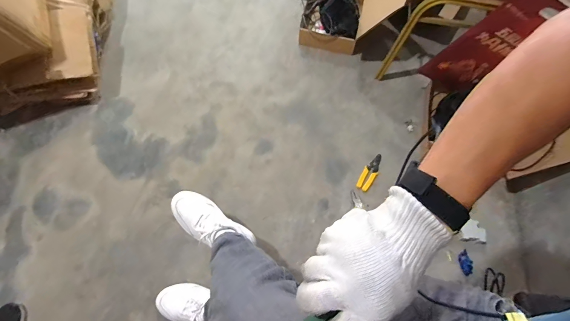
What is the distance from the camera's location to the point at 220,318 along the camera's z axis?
0.387 m

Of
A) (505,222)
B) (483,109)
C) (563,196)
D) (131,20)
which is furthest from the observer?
(131,20)

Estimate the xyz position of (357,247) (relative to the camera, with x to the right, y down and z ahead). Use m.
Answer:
(0.063, 0.075, 0.252)

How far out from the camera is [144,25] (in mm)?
1384

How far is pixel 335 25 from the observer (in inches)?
56.11

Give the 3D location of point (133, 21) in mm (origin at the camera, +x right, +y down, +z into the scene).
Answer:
(-730, -670, 1399)

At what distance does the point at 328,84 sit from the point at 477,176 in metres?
1.125

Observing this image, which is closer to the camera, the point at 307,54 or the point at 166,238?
the point at 166,238

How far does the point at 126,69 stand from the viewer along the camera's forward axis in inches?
48.51

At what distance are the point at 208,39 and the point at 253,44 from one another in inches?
8.87

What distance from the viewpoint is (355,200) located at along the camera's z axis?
104.4 centimetres

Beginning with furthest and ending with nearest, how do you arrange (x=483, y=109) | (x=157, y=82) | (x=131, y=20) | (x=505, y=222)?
(x=131, y=20) → (x=157, y=82) → (x=505, y=222) → (x=483, y=109)

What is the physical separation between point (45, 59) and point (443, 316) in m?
1.384

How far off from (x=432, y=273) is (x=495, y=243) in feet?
0.763

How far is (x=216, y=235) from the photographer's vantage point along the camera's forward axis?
72.4cm

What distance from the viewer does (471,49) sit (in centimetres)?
102.8

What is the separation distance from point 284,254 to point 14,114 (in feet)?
4.091

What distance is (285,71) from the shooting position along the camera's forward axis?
4.374ft

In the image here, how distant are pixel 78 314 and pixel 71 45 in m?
0.938

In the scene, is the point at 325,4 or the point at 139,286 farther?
the point at 325,4

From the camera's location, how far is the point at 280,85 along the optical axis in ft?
4.411

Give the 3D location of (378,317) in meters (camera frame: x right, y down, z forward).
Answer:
(0.076, 0.128, 0.237)

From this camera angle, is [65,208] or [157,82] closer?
[65,208]
